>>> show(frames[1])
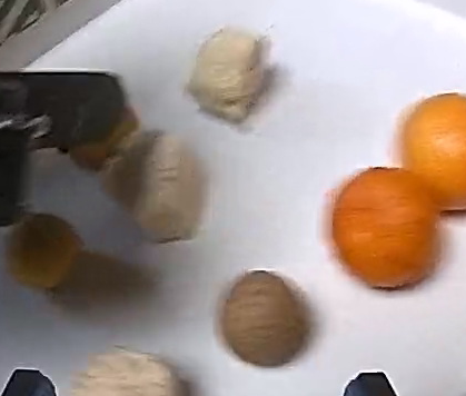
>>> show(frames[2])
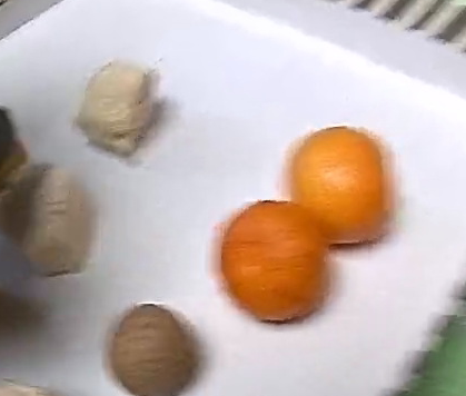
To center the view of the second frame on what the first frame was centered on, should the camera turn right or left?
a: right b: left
b
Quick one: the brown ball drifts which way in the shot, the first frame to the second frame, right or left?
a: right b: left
b
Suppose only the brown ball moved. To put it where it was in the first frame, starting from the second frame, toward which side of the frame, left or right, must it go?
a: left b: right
b
